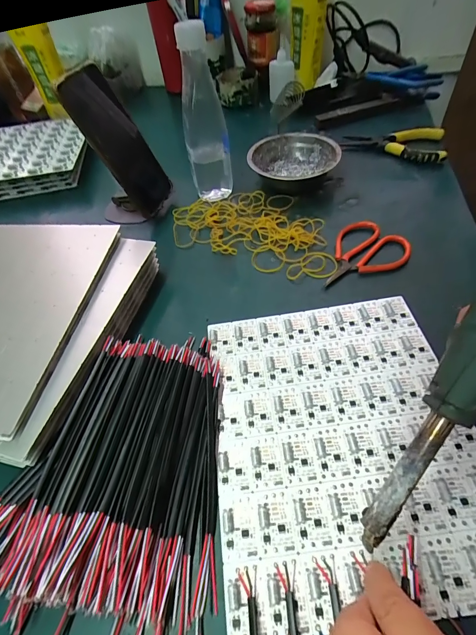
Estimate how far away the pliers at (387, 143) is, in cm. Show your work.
Edge pixels: (342, 149), (445, 149)
Physical size across the line of sight ≈ 15.0 cm
Size in the image = 445 - 342 = 103 px
Focal length ≈ 320 px
Distance from the camera = focal length × physical size / size in the image = 320 × 15.0 / 103 = 46.6 cm
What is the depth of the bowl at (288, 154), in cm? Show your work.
Edge pixels: (246, 155), (341, 155)
Physical size across the line of sight ≈ 13.5 cm
Size in the image = 341 - 246 = 95 px
Distance from the camera = focal length × physical size / size in the image = 320 × 13.5 / 95 = 45.5 cm
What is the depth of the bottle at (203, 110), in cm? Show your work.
Edge pixels: (189, 20), (215, 201)
Physical size across the line of sight ≈ 22.8 cm
Size in the image = √((215 - 189)² + (201 - 20)²) = 183 px
Distance from the camera = focal length × physical size / size in the image = 320 × 22.8 / 183 = 39.9 cm
